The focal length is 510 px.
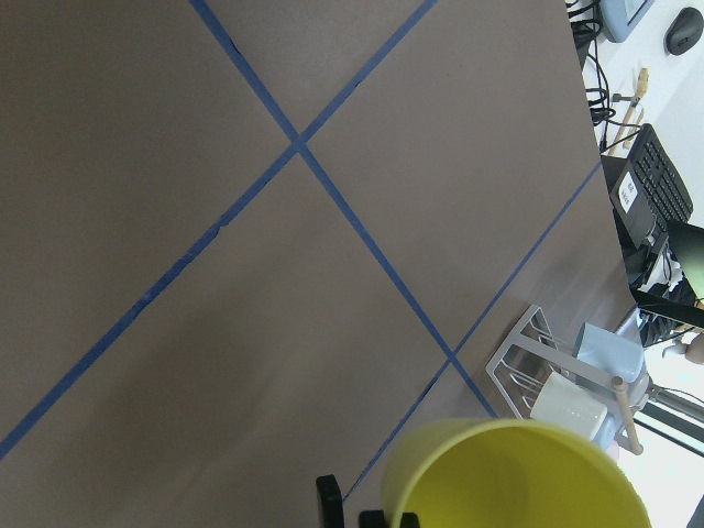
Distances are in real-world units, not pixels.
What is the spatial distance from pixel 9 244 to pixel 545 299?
732mm

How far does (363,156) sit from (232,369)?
244 millimetres

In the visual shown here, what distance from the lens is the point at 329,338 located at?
0.557 m

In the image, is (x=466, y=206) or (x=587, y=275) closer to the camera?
(x=466, y=206)

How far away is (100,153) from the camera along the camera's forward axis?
14.32 inches

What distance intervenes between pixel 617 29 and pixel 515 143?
392mm

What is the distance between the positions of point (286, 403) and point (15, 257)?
0.969 feet

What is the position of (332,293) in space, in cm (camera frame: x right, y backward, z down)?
(-2.1, -54.0, 2.8)

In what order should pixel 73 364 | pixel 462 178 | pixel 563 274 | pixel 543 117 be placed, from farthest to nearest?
pixel 563 274 → pixel 543 117 → pixel 462 178 → pixel 73 364

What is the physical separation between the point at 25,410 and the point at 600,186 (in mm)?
825

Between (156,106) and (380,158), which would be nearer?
(156,106)

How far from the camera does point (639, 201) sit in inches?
40.47

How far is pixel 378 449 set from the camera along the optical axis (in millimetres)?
673

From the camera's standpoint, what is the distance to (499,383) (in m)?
0.802

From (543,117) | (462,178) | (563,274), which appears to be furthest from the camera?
(563,274)

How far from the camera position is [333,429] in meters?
0.607

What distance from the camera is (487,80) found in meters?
0.591

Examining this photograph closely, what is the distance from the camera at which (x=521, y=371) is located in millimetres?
849

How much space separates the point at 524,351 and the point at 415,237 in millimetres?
357

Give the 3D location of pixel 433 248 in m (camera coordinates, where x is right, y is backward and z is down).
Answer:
(0.099, -0.620, -0.023)

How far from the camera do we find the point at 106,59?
1.144 ft

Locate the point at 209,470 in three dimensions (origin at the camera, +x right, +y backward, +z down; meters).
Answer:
(-0.142, -0.509, 0.202)
